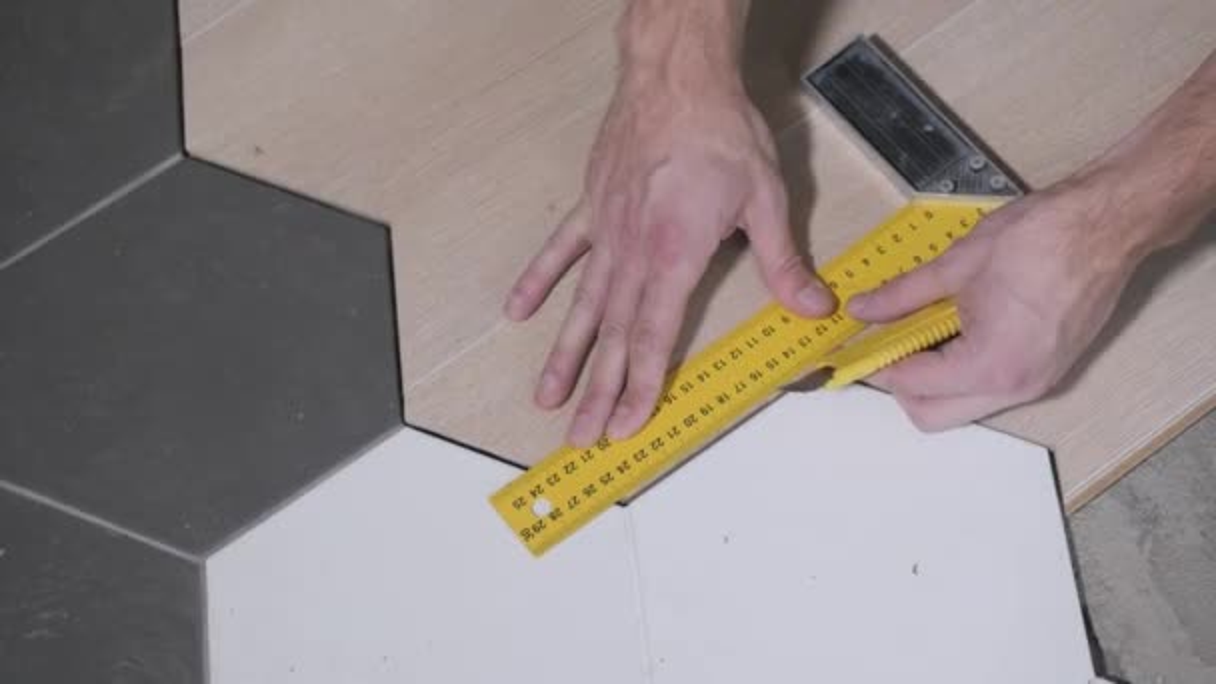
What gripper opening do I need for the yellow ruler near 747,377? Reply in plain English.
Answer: To fit around the yellow ruler near 747,377, the fingers should spread 1.4in.
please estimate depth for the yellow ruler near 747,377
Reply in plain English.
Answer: Seen from the camera, the yellow ruler near 747,377 lies at a depth of 35.9in.
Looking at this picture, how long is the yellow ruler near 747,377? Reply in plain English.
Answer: Measured along its longest side, the yellow ruler near 747,377 is about 11.3in.
